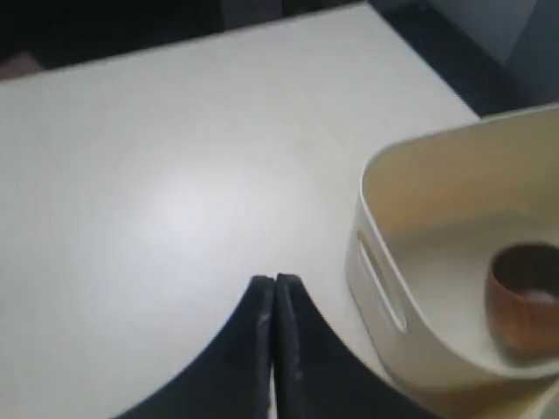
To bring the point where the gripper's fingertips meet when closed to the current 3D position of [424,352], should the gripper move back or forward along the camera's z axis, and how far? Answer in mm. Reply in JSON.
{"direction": "forward", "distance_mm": 144}

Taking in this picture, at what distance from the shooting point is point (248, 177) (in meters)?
0.48

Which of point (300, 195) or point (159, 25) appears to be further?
point (159, 25)

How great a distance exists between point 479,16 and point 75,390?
93.1 cm

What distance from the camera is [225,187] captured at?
1.538ft

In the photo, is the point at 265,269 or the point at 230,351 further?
the point at 265,269

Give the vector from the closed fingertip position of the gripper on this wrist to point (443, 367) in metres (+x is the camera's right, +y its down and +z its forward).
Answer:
(0.099, 0.074, 0.140)

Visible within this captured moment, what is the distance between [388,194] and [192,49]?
0.39m

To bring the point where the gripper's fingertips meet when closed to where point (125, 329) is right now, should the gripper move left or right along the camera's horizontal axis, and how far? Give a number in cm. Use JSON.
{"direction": "left", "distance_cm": 13.2}

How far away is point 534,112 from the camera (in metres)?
0.34

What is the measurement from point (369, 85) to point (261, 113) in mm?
149

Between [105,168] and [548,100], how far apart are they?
0.76m

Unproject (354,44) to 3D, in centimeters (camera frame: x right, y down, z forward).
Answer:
(10.9, -21.0, 62.0)

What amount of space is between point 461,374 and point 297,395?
0.735ft

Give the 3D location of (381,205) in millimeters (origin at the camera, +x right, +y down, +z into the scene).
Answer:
(90, 12, 377)

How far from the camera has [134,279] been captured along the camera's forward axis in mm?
405

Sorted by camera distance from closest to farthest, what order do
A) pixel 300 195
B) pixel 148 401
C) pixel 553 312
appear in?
pixel 148 401, pixel 553 312, pixel 300 195

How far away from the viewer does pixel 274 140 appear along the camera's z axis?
510 millimetres

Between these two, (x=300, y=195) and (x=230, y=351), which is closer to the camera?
(x=230, y=351)

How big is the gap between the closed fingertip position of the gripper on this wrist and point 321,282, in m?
0.29

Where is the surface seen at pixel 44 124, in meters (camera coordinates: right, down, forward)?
(-0.284, -0.081, 0.527)

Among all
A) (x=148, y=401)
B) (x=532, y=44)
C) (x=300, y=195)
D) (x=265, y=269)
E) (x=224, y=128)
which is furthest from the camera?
(x=532, y=44)

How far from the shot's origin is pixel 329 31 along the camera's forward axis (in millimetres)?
639

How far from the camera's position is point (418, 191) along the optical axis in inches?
15.02

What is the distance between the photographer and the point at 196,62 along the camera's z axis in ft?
1.96

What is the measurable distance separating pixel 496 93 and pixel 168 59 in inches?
23.40

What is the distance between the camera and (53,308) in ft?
1.27
